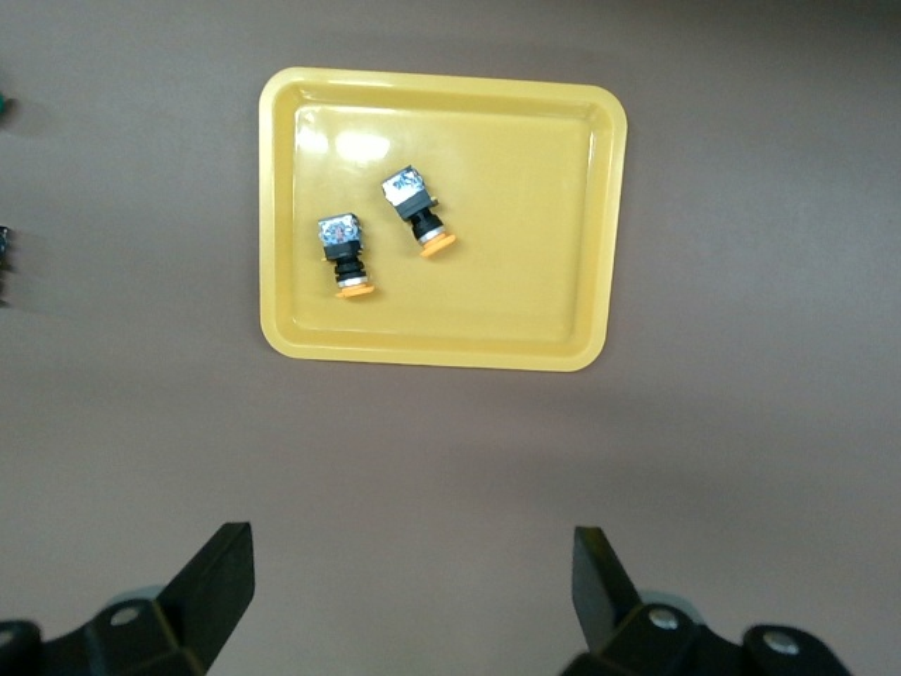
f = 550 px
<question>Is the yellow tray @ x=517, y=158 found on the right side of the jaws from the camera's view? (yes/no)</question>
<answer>Yes</answer>
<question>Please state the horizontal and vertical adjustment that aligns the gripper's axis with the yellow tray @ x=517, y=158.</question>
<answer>0.075 meters right / 0.192 meters up</answer>
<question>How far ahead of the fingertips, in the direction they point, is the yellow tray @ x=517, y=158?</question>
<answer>About 0.385 meters</answer>
